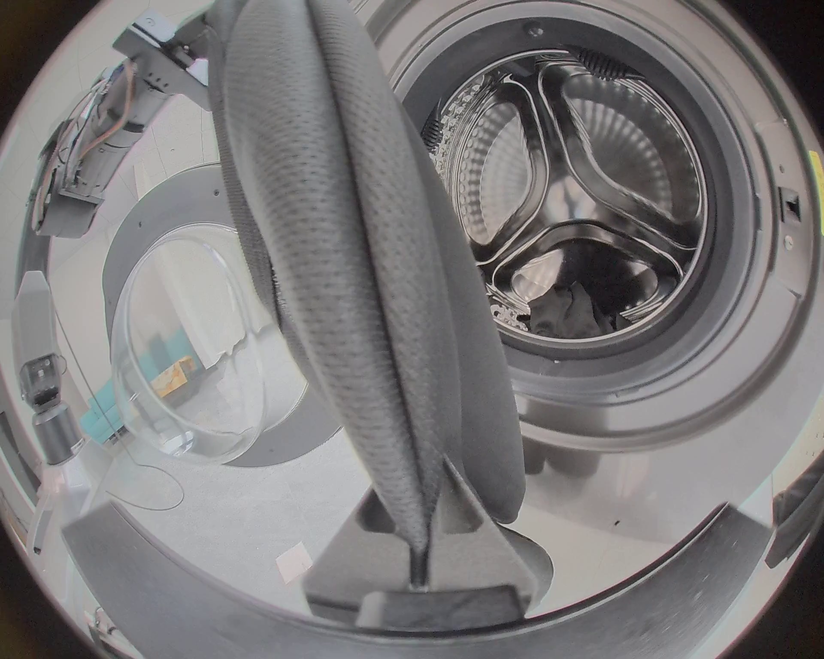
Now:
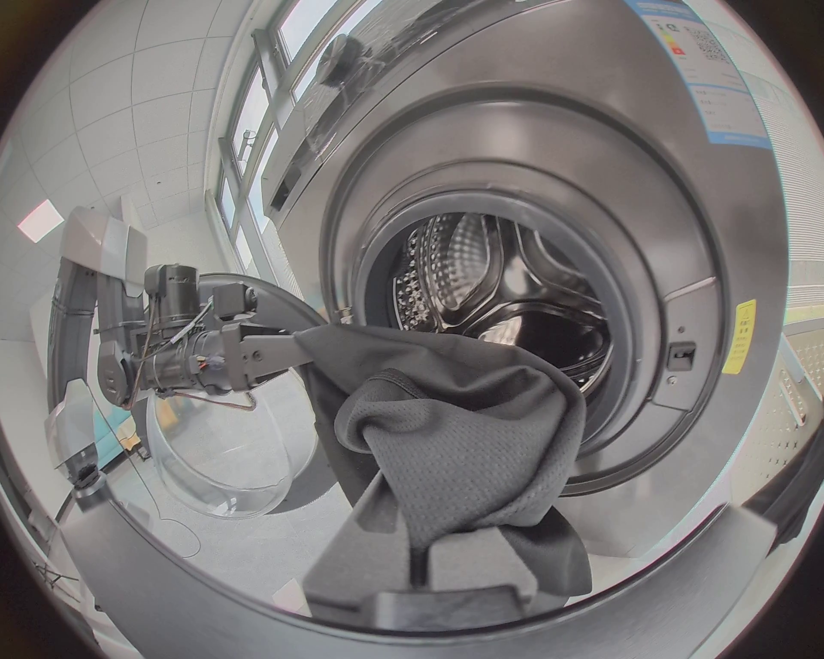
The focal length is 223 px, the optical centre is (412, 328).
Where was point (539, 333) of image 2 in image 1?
[582, 272]
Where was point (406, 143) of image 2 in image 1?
out of view
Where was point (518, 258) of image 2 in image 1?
[565, 173]
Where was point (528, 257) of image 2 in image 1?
[577, 172]
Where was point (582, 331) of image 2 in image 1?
[633, 271]
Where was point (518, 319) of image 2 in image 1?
[560, 253]
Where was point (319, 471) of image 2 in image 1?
[312, 415]
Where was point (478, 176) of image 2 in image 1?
out of view
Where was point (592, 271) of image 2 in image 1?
moved
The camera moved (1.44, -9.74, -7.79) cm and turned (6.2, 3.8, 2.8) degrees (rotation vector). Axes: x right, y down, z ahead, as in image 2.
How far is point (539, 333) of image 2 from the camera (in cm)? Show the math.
In image 1: (582, 272)
Lens distortion: too large to triangulate
Estimated depth ≈ 45.1 cm
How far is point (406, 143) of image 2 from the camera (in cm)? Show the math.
In image 1: out of view, so can't triangulate
Estimated depth ≈ 15.2 cm
